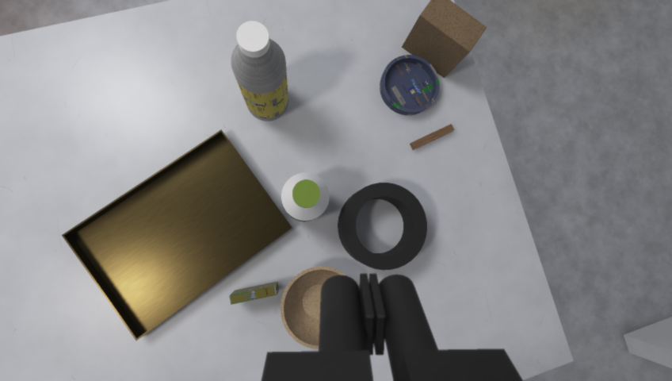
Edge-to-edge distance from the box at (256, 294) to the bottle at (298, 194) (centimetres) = 9
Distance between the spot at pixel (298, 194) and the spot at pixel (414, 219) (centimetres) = 17
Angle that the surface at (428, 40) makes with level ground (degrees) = 90
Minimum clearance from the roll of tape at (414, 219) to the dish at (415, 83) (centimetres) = 11
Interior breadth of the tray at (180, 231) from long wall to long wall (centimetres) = 16
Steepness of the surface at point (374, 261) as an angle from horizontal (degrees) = 0
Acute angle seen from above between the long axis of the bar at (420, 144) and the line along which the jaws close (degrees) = 25
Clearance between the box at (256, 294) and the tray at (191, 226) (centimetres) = 2
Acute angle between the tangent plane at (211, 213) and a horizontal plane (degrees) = 0
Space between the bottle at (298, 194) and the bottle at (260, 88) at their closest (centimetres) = 9
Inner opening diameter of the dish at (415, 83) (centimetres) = 8
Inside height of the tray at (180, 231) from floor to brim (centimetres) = 2
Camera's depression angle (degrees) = 82
